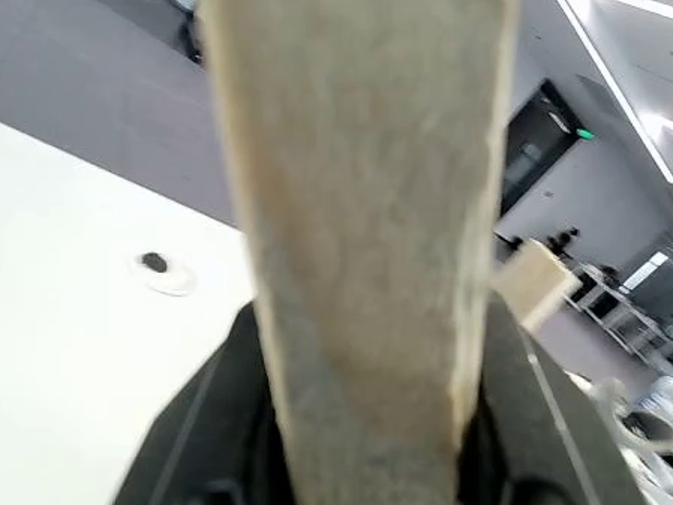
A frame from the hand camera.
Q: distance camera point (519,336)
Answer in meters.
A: ~0.065 m
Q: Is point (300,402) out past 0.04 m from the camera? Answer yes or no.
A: yes
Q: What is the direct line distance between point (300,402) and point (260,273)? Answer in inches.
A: ~0.7 in
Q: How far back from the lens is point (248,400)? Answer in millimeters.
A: ~58 mm
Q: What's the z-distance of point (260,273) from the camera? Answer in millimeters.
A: ~54 mm
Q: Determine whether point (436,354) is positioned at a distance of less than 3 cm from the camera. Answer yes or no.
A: no
